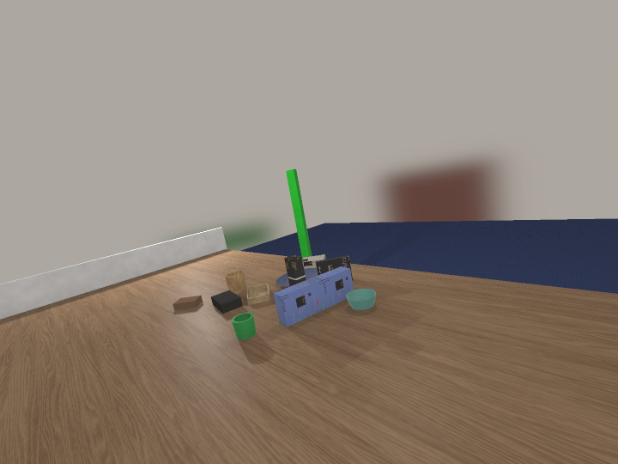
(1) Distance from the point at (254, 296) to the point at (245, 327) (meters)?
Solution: Roughly 0.24 metres
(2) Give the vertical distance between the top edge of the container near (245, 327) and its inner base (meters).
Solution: Roughly 0.03 metres
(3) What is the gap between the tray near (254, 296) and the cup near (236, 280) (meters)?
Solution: Roughly 0.04 metres
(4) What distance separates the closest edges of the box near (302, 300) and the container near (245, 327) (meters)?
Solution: Roughly 0.05 metres
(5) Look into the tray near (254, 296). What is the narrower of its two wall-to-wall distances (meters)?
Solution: Roughly 0.06 metres
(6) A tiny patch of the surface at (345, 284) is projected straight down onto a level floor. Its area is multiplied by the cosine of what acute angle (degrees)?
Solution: Roughly 90 deg
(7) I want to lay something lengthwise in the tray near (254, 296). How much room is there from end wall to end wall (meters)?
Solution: Roughly 0.09 metres
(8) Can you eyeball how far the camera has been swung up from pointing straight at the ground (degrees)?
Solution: Roughly 80 deg
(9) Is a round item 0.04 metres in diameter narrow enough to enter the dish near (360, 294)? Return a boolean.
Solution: True
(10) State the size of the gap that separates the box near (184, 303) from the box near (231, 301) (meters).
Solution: Roughly 0.05 metres
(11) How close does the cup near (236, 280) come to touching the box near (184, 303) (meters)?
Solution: Roughly 0.08 metres
